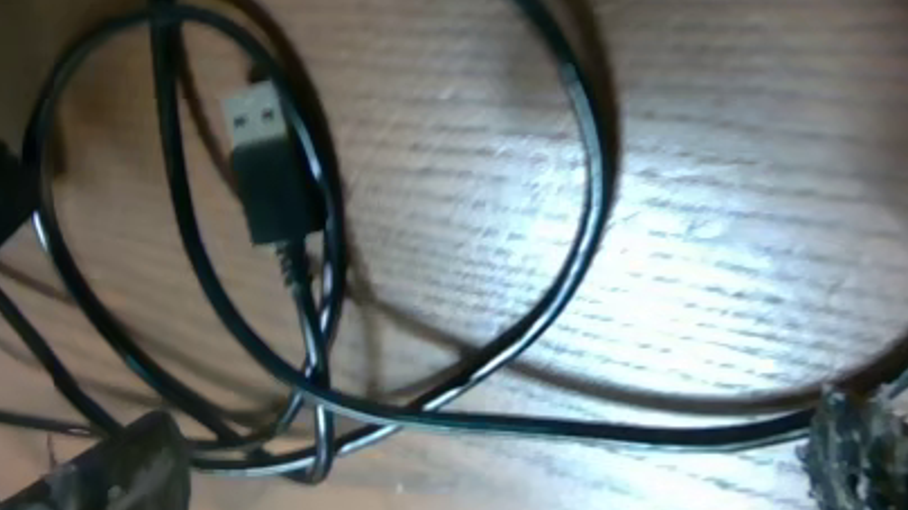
Work out where to send the fingers, relative to themselves, to reach the plug at pixel (284, 205).

left by 42 mm, up by 7 mm and forward by 71 mm

